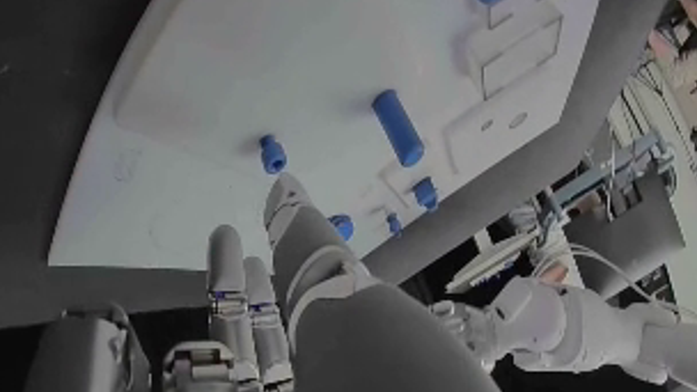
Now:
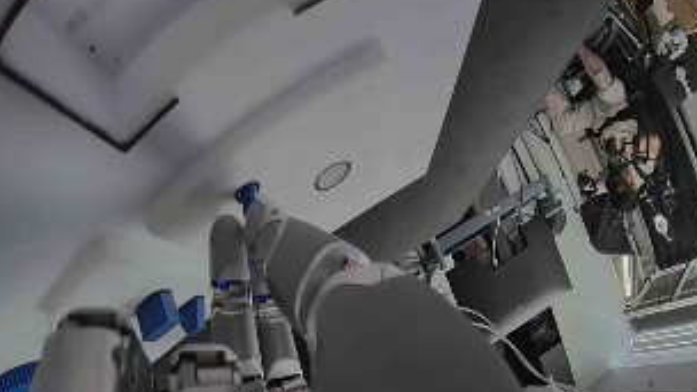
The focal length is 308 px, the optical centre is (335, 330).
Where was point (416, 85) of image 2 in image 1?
[557, 75]
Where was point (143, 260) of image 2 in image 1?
[432, 154]
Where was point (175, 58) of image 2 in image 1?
[505, 74]
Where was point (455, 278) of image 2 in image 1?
[572, 232]
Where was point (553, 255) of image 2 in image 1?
[667, 211]
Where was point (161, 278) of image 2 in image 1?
[431, 168]
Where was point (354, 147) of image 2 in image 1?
[528, 107]
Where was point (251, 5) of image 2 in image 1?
[526, 62]
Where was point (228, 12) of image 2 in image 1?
[520, 64]
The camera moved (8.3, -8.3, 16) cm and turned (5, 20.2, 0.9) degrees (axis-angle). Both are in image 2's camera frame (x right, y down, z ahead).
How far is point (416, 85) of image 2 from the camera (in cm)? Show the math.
Match in image 1: (557, 75)
Lens distortion: too large to triangulate
Depth ≈ 13.3 cm
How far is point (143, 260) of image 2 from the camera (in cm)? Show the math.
Match in image 1: (432, 154)
Lens distortion: too large to triangulate
Depth ≈ 13.1 cm
